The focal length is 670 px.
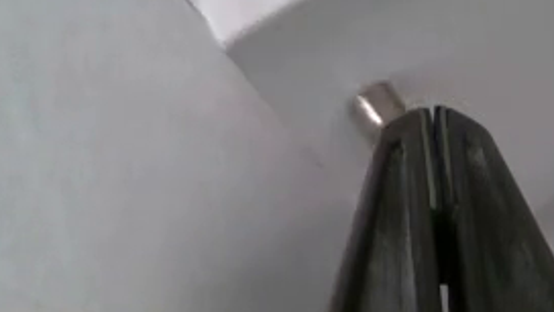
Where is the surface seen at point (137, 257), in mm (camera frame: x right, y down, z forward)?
(-212, 158, 1080)

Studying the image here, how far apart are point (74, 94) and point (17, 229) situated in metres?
0.237

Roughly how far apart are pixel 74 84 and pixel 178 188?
24.5 centimetres

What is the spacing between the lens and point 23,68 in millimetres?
1175

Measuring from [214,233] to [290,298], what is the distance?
0.514 feet

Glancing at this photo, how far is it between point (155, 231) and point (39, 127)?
26.7 cm

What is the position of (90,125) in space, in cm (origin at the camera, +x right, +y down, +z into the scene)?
(-29.1, -4.9, 112.3)

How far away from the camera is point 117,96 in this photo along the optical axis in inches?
43.68

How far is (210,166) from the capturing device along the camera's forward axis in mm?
1063

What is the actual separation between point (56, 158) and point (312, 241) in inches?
17.72

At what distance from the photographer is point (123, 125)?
1.100 meters

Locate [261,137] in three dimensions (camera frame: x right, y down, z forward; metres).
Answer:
(-0.020, -0.029, 1.034)

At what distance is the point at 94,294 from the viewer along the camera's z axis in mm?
1090

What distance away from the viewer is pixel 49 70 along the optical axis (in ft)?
3.798

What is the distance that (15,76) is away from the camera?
1.179 m

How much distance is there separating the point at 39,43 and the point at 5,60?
0.067 m

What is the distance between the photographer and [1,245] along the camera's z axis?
1.155 m

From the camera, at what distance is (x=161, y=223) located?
108.1cm
